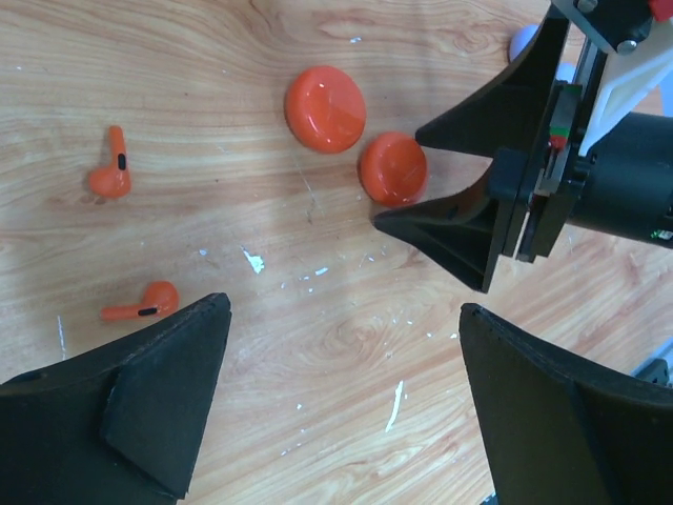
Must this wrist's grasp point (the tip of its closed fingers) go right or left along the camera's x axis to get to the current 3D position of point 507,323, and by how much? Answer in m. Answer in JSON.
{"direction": "right", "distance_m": 0.048}

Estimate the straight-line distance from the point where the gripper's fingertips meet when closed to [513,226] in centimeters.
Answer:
7.8

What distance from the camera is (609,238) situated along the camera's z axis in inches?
18.00

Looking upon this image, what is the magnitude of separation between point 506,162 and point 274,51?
0.151 m

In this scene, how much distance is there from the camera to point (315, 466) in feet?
0.784

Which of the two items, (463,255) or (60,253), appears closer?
(60,253)

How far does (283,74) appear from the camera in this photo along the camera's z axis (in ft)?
0.772

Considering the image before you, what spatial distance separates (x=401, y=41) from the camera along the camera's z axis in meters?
0.288

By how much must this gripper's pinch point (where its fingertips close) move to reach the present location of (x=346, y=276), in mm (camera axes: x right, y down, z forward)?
(3, -6, 106)

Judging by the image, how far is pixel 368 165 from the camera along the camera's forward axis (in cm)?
25.0

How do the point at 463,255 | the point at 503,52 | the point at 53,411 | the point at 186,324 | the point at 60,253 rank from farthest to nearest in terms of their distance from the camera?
1. the point at 503,52
2. the point at 463,255
3. the point at 60,253
4. the point at 186,324
5. the point at 53,411

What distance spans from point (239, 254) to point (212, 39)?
11.3 centimetres

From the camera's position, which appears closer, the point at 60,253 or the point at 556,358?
the point at 556,358

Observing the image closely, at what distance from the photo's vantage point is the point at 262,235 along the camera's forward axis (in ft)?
0.738

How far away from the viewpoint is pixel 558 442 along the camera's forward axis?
0.078 meters

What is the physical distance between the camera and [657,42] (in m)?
0.127

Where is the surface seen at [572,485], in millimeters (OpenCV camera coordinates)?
(42, 42, 74)

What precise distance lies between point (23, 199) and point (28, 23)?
2.90 inches

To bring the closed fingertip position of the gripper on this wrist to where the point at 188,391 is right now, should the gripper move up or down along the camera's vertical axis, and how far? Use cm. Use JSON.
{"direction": "down", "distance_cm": 1.9}

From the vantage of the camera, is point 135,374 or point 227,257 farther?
point 227,257

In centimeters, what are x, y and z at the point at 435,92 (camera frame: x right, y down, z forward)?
(6.9, -12.3, 30.6)

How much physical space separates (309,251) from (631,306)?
0.440 m

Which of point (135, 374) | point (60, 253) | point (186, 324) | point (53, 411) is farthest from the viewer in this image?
point (60, 253)

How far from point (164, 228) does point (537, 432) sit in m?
0.176

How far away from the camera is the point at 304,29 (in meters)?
0.244

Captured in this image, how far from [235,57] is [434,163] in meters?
0.156

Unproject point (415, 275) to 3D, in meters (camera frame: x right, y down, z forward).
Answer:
(0.051, 0.013, 0.288)
